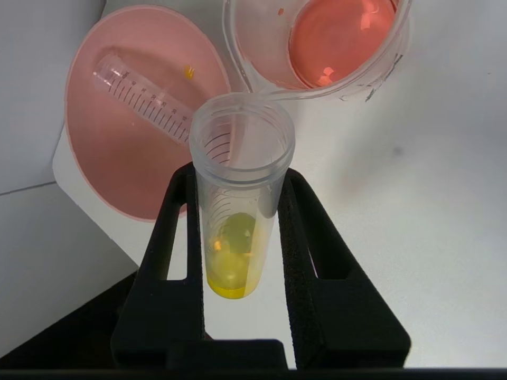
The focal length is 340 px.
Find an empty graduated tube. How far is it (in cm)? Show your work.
Location: (143, 103)
Edge pixels: (135, 113), (156, 85)
Size in the image = √((156 - 135)² + (113 - 85)²) = 35 px
Actual size ≈ 2.7 cm
Distance = focal length × actual size / size in the image = 340 × 2.7 / 35 = 26.2 cm
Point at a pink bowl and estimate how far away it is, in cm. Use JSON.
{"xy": [107, 158], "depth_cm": 29.2}
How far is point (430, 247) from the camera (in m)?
0.236
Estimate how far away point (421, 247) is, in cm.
23.9
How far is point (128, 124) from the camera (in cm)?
30.6
